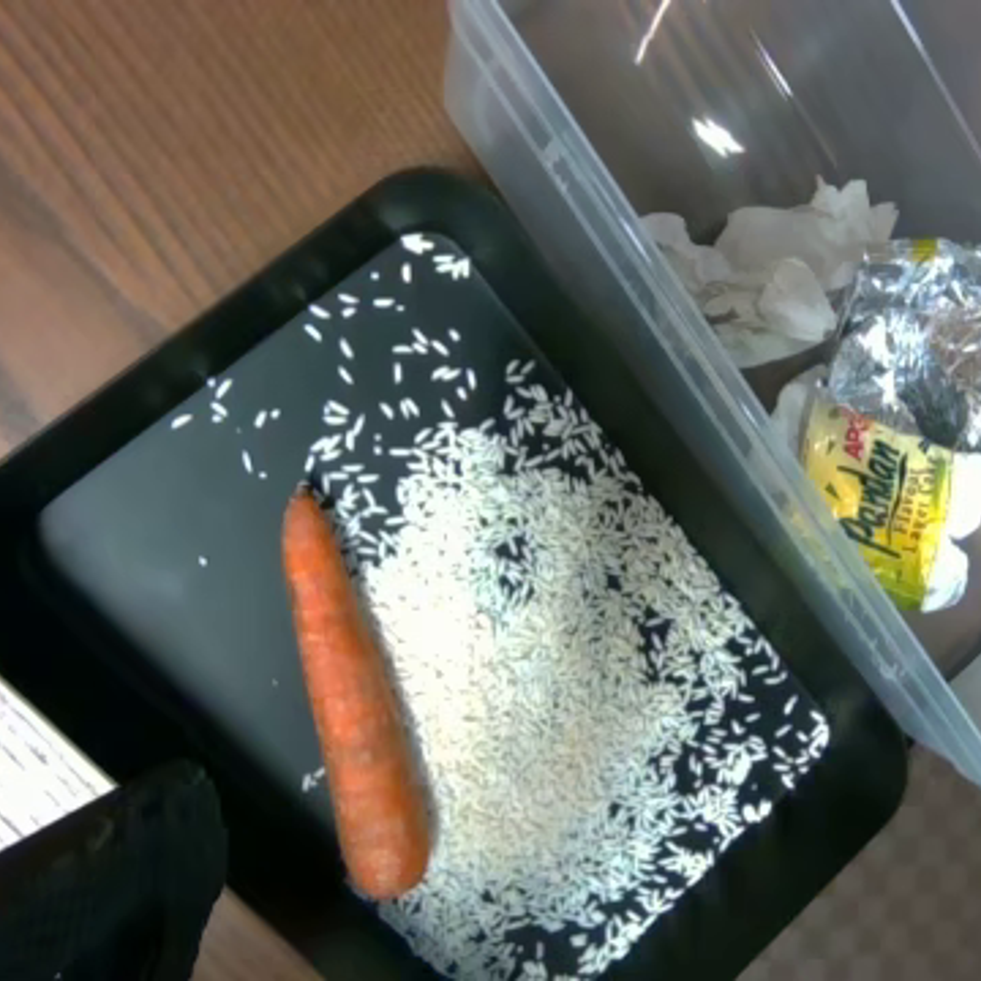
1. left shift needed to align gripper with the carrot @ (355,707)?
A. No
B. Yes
B
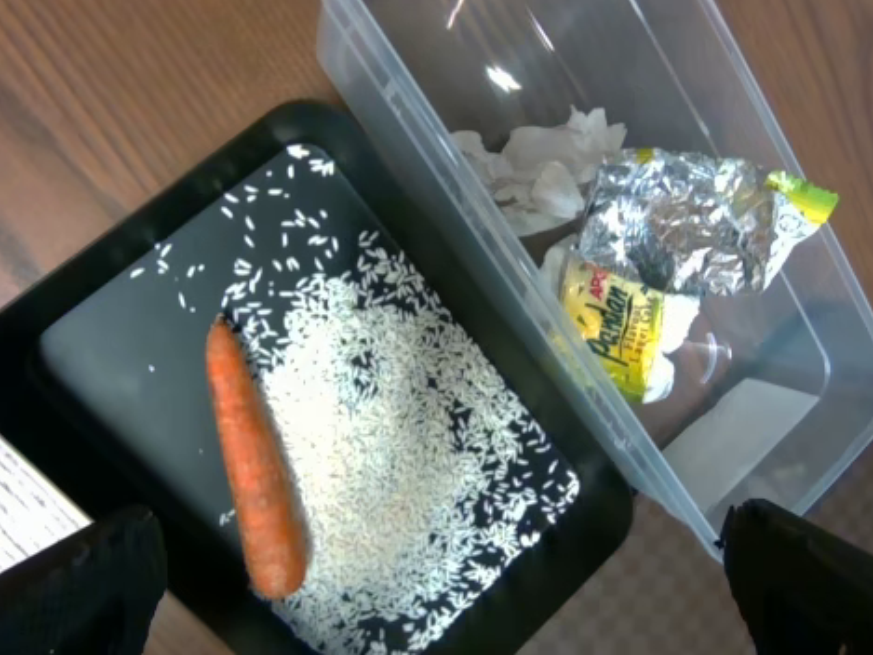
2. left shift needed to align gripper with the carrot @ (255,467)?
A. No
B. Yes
B
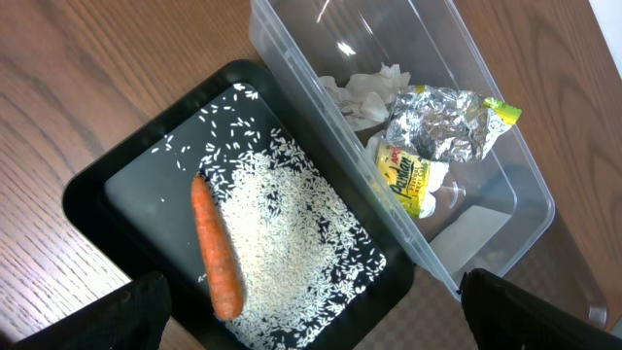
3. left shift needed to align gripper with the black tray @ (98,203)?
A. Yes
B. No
A
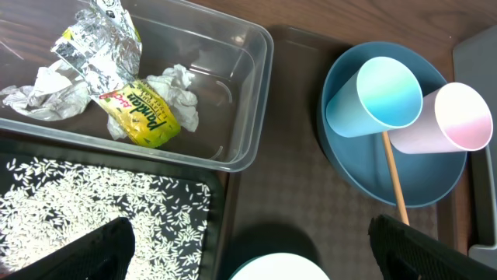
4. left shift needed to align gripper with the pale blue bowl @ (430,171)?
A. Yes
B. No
B
